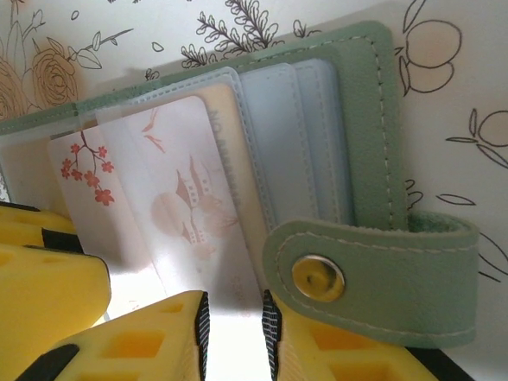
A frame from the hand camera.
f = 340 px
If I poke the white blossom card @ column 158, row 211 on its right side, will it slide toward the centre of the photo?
no

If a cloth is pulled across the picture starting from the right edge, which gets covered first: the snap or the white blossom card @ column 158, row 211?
the snap

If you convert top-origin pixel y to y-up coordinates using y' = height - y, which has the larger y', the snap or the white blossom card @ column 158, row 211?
the white blossom card

